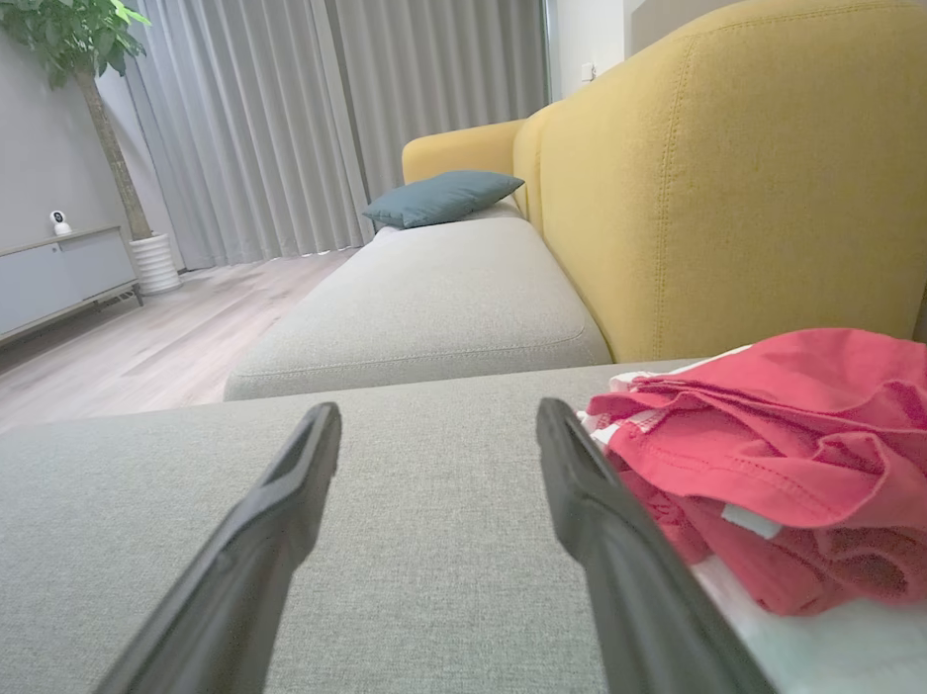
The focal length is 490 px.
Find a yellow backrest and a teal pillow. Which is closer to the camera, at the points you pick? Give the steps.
Yellow backrest: at (745, 171), depth ≈ 46.4 cm
Teal pillow: at (442, 198), depth ≈ 168.3 cm
Depths: 46.4 < 168.3
Closer to the camera: yellow backrest
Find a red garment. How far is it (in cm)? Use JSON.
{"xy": [833, 428], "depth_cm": 15.6}
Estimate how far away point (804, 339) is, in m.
0.246
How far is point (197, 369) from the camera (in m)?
1.767
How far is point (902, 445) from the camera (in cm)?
13.9
